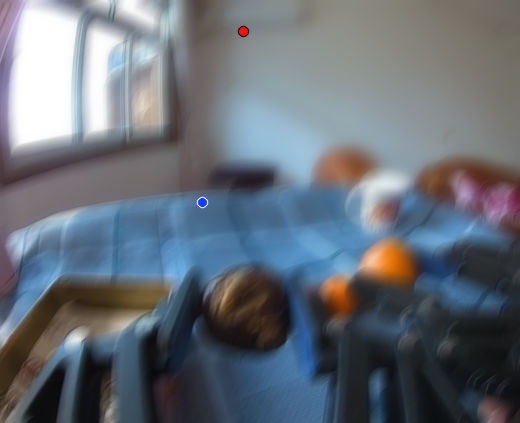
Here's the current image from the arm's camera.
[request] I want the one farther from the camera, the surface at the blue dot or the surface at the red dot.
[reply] The surface at the red dot
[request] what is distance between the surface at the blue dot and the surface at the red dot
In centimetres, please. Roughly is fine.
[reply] 253 cm
